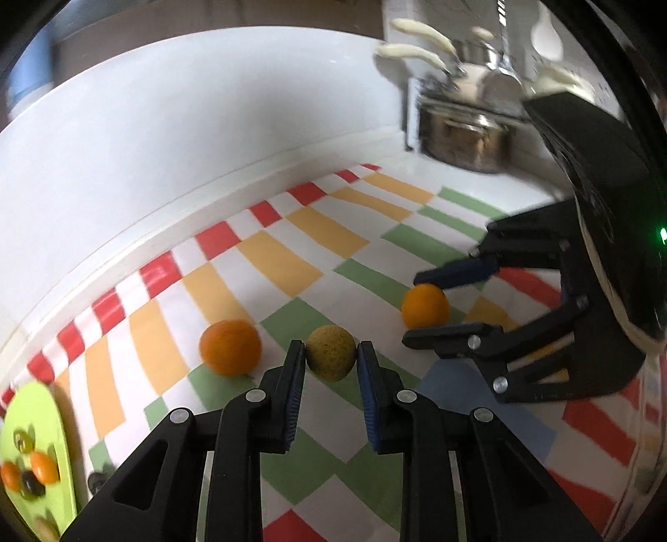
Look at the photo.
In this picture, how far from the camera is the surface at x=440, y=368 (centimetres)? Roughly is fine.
15 cm, roughly.
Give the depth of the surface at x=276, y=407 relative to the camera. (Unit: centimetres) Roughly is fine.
About 8 cm.
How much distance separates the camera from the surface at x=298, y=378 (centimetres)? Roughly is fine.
The surface at x=298, y=378 sits about 10 cm away.
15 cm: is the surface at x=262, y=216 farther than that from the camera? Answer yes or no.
Yes.
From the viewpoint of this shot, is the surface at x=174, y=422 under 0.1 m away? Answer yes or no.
Yes.
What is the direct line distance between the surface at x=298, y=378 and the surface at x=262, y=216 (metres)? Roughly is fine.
roughly 0.24 m
